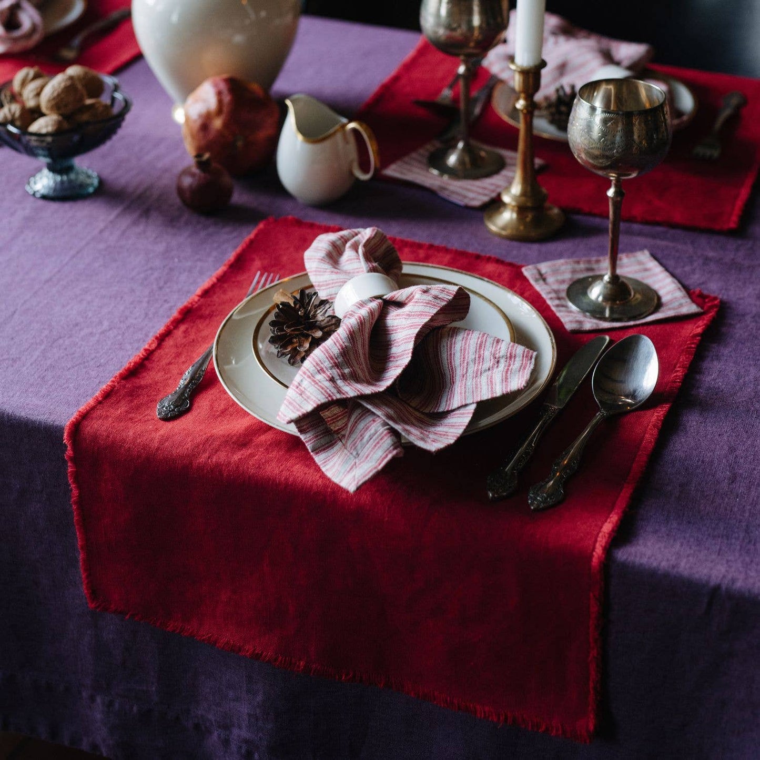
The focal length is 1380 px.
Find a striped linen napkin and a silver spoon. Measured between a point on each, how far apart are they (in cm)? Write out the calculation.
Striped linen napkin: pixel (391, 364), depth: about 97.5 cm
Silver spoon: pixel (612, 399), depth: about 103.2 cm
Gap in the image plane: about 16.8 cm
Depth gap = 103.2 - 97.5 = 5.7 cm
Straight-line distance = sqrt(gap in the image plane^2 + depth gap^2) = sqrt(16.8^2 + 5.7^2) = 17.7 cm
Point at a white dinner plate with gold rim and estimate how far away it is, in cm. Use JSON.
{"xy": [274, 375], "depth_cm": 101.7}
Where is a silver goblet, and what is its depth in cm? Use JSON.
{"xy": [617, 154], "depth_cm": 106.3}
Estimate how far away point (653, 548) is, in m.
0.928
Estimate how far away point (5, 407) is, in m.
1.059
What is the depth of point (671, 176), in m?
1.344
